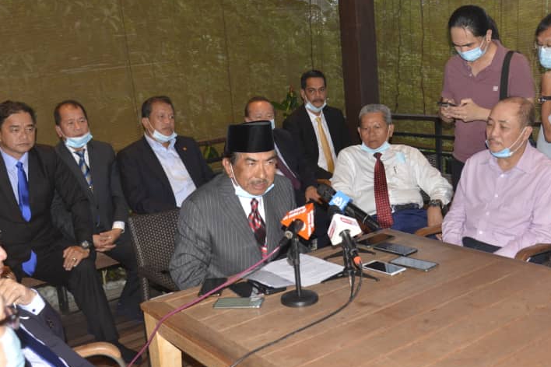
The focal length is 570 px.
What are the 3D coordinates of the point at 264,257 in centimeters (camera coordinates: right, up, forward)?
(-5, -35, 272)

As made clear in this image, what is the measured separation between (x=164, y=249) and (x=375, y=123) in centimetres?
168

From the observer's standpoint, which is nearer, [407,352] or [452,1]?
[407,352]

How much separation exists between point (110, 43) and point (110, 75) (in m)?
0.30

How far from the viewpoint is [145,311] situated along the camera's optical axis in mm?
2289

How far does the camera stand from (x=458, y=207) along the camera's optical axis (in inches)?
130

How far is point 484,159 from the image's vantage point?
10.5 ft

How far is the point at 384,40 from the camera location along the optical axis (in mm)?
6625

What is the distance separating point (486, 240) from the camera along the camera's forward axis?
10.2ft

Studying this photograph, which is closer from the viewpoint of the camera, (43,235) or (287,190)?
(287,190)

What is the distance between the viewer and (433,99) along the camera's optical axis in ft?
20.5

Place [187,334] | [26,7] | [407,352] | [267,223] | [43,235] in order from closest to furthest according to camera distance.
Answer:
[407,352] < [187,334] < [267,223] < [43,235] < [26,7]

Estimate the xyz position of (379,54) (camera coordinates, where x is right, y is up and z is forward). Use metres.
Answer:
(1.23, 1.52, 6.72)

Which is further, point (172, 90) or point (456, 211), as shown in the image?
point (172, 90)

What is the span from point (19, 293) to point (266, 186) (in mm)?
1122

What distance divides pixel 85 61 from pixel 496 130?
3.96 metres

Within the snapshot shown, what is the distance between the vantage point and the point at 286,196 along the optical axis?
115 inches

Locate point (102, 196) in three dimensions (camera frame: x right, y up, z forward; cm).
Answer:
(-127, -9, 427)

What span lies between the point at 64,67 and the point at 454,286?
14.5ft

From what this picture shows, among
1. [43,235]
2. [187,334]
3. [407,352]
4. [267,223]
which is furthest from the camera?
[43,235]

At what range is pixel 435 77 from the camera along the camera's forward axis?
615cm

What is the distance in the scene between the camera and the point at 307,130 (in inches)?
203

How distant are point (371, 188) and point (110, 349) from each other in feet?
7.33
